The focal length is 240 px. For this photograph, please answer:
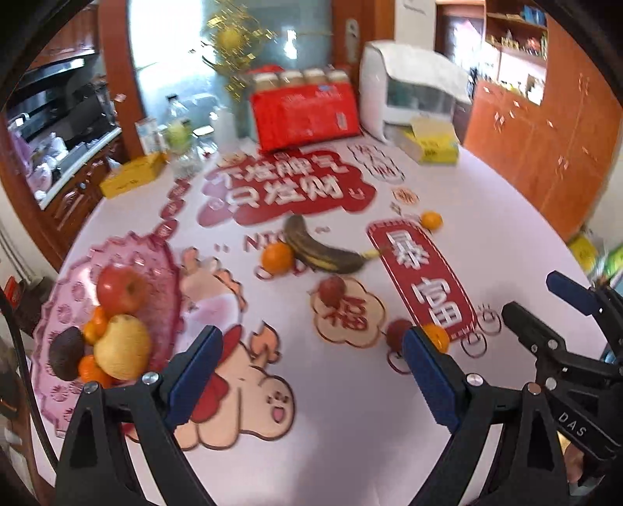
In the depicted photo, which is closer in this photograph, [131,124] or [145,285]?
[145,285]

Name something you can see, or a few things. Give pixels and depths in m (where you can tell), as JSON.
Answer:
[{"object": "red package", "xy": [307, 116], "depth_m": 0.497}, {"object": "browned banana", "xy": [319, 249], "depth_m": 0.283}, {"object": "yellow pear", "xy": [122, 346], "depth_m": 0.167}, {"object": "dark fruit", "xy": [65, 357]}, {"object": "pink plate", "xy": [155, 265], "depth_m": 0.245}, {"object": "white appliance", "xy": [412, 93], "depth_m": 0.455}]

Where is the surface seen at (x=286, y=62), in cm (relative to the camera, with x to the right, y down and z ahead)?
(-6.8, -58.8, 51.1)

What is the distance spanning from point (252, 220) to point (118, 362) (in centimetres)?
28.1

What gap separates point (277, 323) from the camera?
254mm

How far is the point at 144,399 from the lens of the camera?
55mm

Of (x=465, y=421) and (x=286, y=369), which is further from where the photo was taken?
(x=286, y=369)

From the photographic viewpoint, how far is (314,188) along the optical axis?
424 millimetres

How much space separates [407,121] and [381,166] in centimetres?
17.6

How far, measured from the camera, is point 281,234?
345mm

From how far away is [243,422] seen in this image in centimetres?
18.3

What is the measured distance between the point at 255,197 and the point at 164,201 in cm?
20.8

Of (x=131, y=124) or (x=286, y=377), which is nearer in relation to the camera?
(x=286, y=377)

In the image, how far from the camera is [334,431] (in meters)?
0.178

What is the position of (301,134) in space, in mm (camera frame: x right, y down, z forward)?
(-21, -312, 516)

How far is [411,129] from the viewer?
51.7 cm

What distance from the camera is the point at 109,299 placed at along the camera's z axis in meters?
0.193

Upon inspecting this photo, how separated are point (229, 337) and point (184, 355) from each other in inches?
6.67
